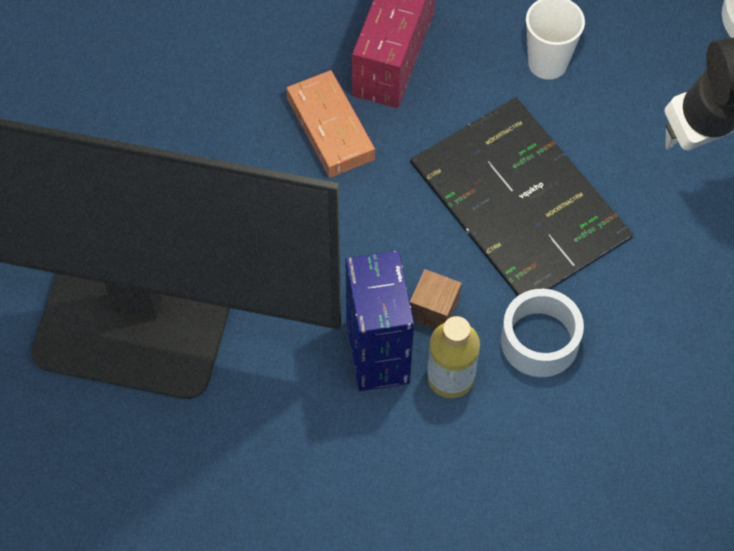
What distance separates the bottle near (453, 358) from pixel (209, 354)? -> Approximately 1.0 ft
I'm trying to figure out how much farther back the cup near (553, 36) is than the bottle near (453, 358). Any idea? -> Approximately 1.0 ft
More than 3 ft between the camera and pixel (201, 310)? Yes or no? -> Yes
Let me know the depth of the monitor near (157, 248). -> Approximately 6.0 ft
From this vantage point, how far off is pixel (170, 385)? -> Approximately 6.5 ft
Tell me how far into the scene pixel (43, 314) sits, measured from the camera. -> Approximately 6.7 ft
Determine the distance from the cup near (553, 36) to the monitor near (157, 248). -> Approximately 2.2 ft
